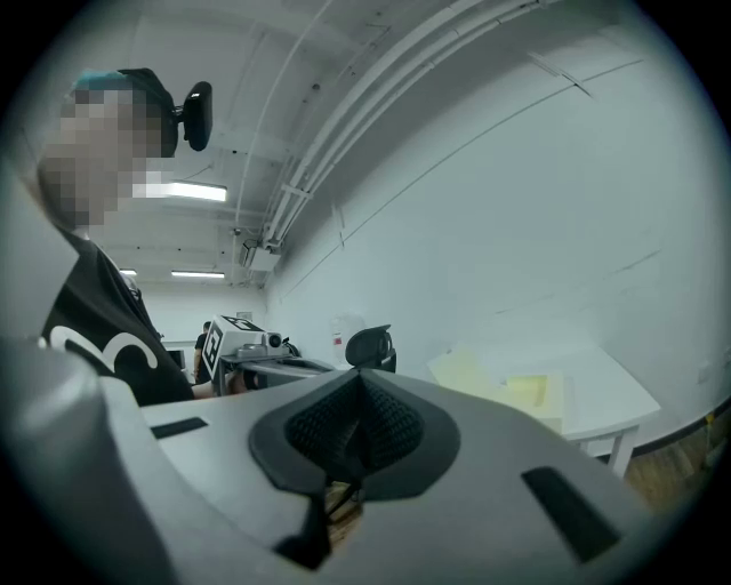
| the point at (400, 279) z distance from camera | 4.4 feet. |
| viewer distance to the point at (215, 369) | 0.5 feet. |
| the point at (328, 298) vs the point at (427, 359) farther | The point at (328, 298). |
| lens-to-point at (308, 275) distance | 8.4 feet. |
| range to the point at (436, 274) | 3.6 feet. |
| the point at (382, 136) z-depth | 4.8 feet. |
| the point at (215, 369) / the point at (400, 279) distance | 4.2 feet. |
